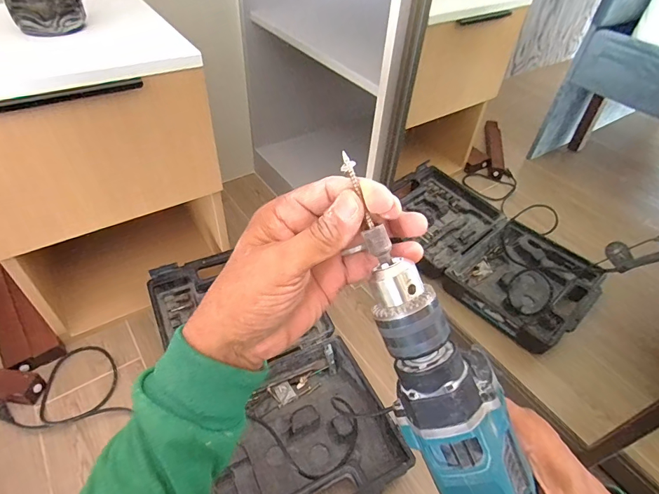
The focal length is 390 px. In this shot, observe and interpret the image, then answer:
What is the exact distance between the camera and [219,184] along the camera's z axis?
80.9 cm

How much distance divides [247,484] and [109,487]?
478 millimetres

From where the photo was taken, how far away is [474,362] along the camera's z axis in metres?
0.269

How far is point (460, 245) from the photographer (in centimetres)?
113.5

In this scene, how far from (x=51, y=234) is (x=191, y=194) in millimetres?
246

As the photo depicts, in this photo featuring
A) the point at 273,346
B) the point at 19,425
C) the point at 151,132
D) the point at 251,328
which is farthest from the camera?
the point at 19,425

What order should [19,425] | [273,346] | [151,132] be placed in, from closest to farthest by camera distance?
1. [273,346]
2. [151,132]
3. [19,425]

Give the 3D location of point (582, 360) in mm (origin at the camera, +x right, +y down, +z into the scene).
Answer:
(591, 265, 920)

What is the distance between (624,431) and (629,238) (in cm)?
95.9

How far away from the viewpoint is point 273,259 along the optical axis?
9.06 inches

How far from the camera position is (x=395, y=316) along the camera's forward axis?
234mm

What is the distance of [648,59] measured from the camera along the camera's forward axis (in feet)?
3.677

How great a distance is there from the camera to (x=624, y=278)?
1.175 metres

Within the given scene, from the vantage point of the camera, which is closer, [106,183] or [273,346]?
[273,346]

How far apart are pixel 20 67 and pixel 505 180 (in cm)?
136.2

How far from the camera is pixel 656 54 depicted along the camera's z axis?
111.9 cm

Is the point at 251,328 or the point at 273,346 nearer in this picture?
the point at 251,328

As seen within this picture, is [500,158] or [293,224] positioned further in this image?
[500,158]

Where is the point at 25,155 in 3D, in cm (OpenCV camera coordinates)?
(-45.1, -13.6, 58.4)

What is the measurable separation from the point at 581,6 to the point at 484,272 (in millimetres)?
1862

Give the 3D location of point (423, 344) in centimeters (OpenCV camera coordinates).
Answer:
(5.8, 6.0, 24.2)

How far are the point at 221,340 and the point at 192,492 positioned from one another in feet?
0.358

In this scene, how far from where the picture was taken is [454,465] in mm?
243
